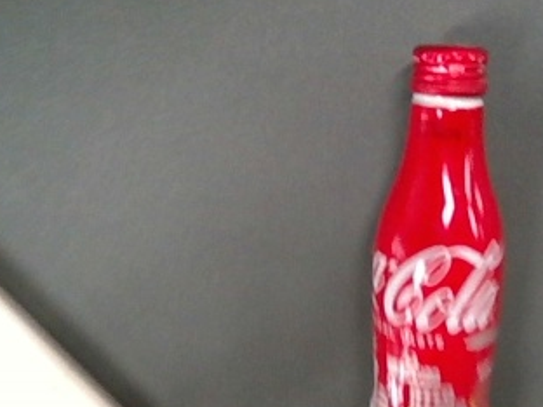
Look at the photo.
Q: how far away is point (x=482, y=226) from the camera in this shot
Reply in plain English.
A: Somewhere near 0.227 m.
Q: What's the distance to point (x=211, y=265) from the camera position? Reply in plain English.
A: About 0.301 m.
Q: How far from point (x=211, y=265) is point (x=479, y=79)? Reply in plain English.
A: Close to 0.142 m.
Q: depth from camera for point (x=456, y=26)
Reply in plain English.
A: Approximately 0.263 m.
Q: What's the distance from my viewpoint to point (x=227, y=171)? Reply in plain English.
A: Its depth is about 0.289 m.
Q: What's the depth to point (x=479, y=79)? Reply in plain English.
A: About 0.225 m.
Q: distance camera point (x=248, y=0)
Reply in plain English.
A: The camera is 0.272 m from point (x=248, y=0).
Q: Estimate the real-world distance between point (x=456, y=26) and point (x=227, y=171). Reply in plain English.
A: approx 0.111 m
